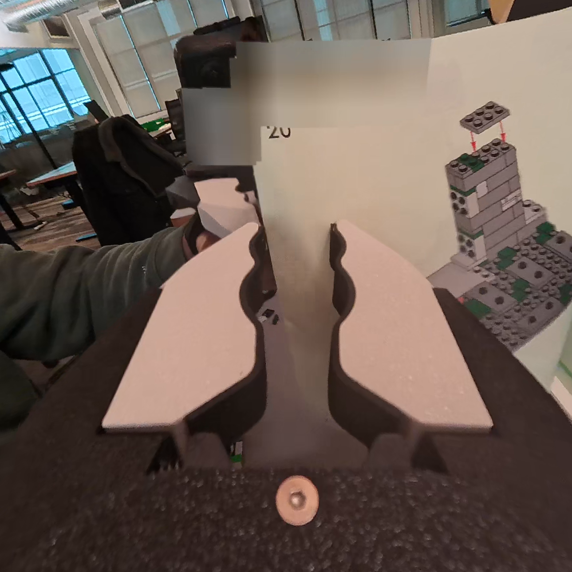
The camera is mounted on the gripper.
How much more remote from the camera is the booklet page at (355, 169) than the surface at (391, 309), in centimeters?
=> About 4.7 centimetres.
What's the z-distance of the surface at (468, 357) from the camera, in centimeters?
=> About 7.6 centimetres.
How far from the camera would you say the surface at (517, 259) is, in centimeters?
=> About 16.5 centimetres.
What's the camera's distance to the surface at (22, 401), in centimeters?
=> About 49.0 centimetres.
